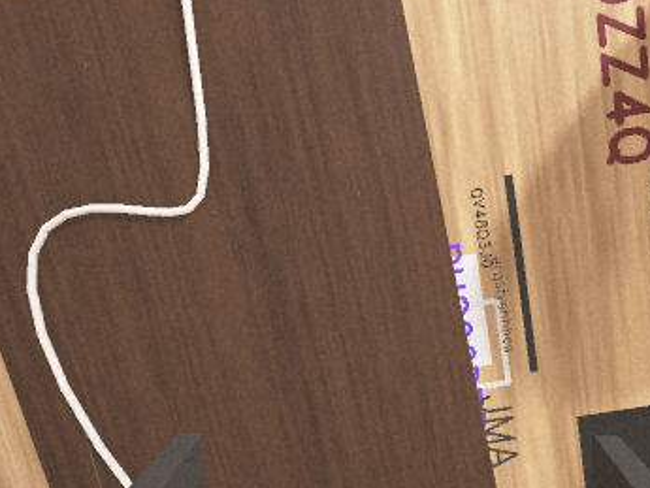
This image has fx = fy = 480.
point (519, 287) camera depth (centimetres): 19.3
point (460, 93) camera depth (centimetres): 18.6
point (426, 325) camera depth (centimetres): 20.2
point (615, 422) camera depth (centimetres): 19.5
point (283, 183) camera depth (centimetres): 20.2
point (340, 70) camera depth (centimetres): 19.2
